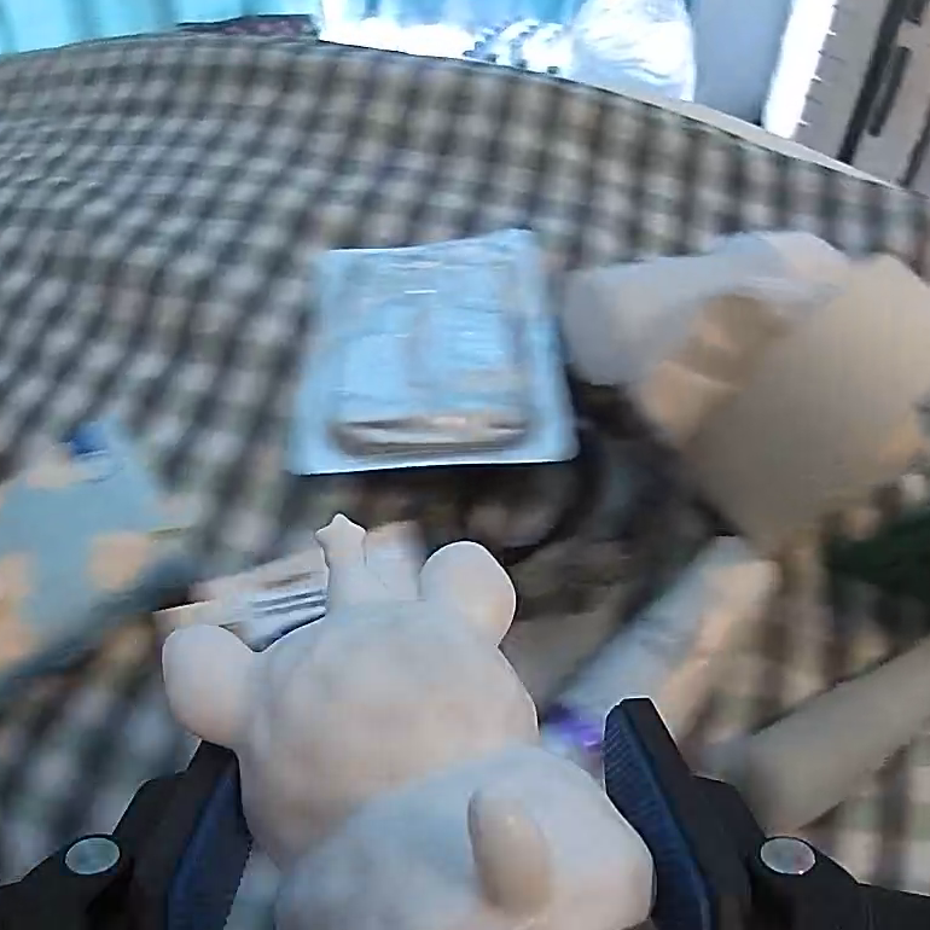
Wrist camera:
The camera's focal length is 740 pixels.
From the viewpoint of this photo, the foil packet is 0.202 m away.
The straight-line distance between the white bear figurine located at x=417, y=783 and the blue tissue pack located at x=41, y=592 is 0.122 m.
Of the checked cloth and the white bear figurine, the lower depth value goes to the white bear figurine.
